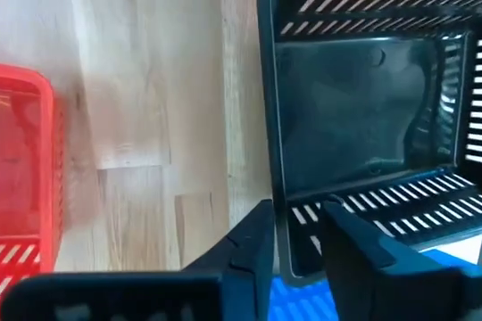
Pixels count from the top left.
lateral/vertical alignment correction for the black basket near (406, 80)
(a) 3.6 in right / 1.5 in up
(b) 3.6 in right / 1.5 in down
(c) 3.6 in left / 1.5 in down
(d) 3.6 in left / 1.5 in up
(a) 3.6 in right / 1.5 in up
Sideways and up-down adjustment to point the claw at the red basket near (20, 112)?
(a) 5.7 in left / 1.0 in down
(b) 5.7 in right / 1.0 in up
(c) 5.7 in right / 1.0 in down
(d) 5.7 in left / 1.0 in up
(d) 5.7 in left / 1.0 in up
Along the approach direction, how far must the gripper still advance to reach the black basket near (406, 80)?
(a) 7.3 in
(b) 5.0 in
(b) 5.0 in
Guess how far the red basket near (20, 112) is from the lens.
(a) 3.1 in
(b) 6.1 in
(b) 6.1 in
